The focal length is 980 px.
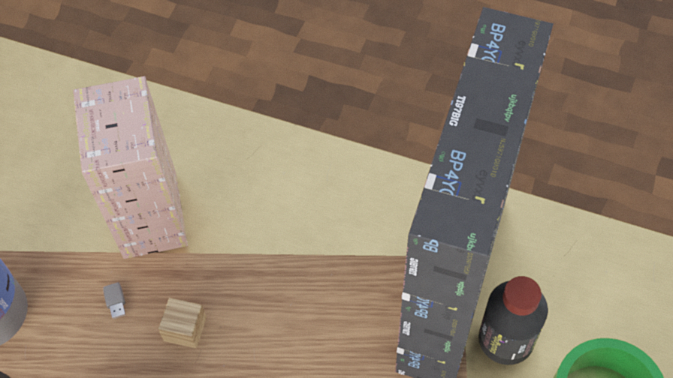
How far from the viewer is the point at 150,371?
891 mm

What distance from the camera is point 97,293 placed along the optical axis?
930 millimetres

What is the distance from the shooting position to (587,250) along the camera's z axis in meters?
0.942

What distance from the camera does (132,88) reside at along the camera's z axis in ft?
2.766

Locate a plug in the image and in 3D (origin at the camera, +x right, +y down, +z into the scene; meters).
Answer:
(115, 299), at (-0.206, 0.103, 0.917)

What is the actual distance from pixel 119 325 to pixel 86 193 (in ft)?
0.492

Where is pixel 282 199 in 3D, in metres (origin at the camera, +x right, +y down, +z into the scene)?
(-0.053, 0.010, 0.977)

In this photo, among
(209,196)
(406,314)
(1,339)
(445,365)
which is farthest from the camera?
(209,196)

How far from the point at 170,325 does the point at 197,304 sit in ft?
0.098

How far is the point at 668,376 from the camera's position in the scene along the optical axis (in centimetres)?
88.0

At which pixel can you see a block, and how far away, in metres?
[182, 322], 0.880 metres

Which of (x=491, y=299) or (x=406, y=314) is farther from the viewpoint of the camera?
(x=491, y=299)

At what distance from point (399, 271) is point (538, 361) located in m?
0.153

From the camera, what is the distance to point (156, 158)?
2.657 feet

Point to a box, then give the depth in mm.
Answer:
(467,192), 660 mm

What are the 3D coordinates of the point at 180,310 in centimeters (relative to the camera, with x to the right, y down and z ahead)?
(-14.1, 10.9, 88.6)

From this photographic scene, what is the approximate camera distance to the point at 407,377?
0.883m

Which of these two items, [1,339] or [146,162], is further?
[1,339]

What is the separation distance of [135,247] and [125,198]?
0.094m

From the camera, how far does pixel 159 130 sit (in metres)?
0.891
